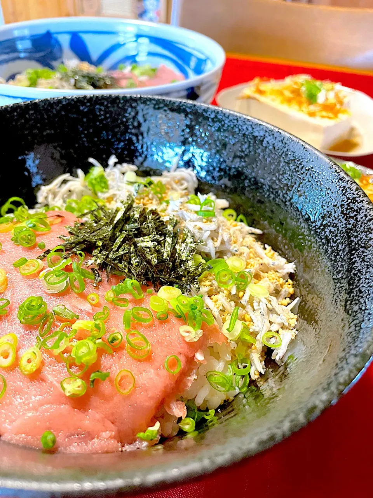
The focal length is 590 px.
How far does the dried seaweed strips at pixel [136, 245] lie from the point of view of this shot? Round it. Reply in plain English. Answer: The dried seaweed strips at pixel [136, 245] lies at roughly 23 cm from the camera.
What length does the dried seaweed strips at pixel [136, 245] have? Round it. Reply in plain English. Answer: From one end to the other, the dried seaweed strips at pixel [136, 245] is roughly 6 cm.
